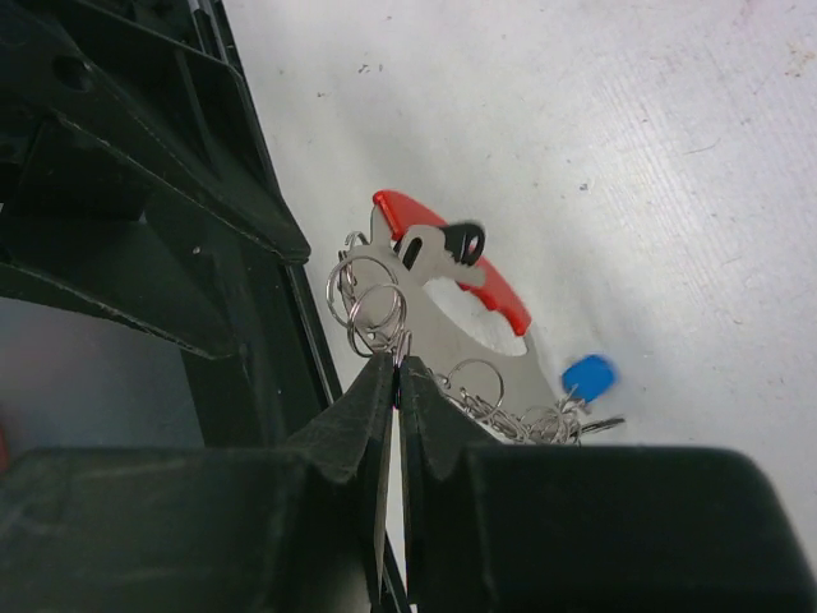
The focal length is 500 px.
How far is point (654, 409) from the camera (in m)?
0.30
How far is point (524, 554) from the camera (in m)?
0.03
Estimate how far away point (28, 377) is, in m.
0.58
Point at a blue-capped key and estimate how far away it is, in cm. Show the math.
Pixel: (591, 376)
Endpoints: (569, 393), (609, 363)
Apparent size = √((609 - 569)² + (393 - 363)²) = 50 px
Real size ≈ 3.0 cm
Distance from the camera = focal length · real size / apparent size = 500 · 3.0 / 50 = 30.0 cm
